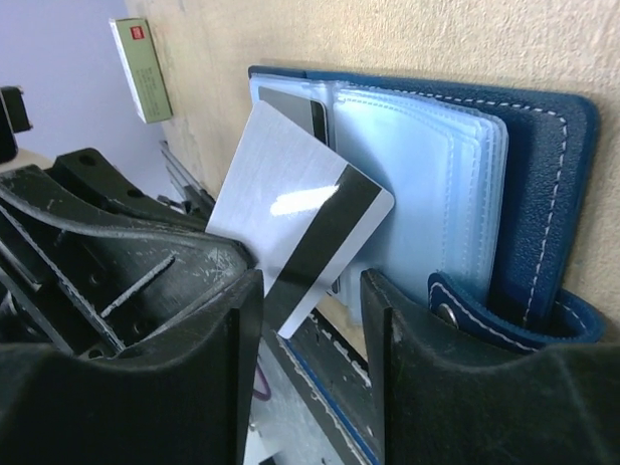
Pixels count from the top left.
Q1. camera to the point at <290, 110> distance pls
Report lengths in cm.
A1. Looks like 15.8cm.

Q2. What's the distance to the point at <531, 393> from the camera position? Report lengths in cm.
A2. The depth is 4.2cm.

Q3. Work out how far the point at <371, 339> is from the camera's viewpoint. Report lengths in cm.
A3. About 13.5cm from the camera.

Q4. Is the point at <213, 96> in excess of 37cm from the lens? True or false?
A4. False

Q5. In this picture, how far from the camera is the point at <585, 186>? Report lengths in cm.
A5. Looks like 7.2cm.

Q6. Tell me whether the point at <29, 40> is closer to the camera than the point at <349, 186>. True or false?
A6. False

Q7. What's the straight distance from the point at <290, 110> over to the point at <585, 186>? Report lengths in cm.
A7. It comes to 11.1cm.

